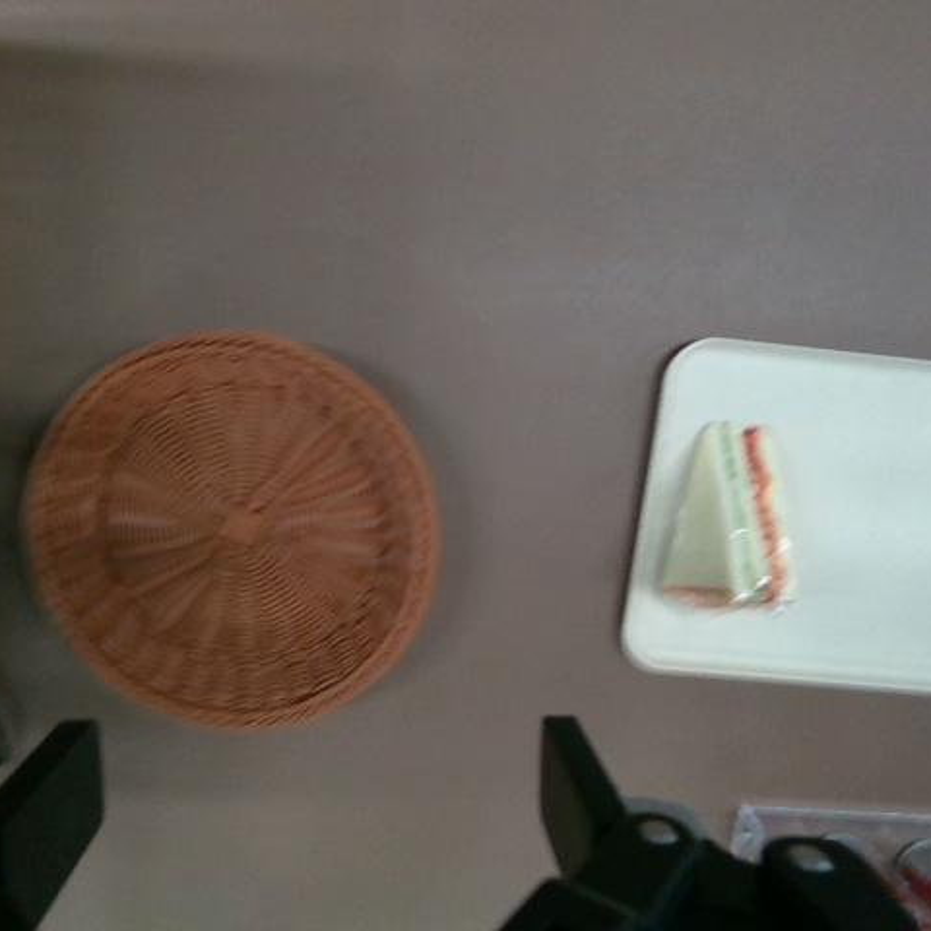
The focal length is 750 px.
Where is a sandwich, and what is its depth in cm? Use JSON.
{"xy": [728, 522], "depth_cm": 55.7}
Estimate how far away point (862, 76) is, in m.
0.528
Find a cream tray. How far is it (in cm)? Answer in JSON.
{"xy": [910, 505], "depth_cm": 59.0}
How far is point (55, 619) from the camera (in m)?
0.546
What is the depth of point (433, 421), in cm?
57.5
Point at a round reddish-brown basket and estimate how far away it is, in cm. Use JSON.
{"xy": [231, 526], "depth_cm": 57.3}
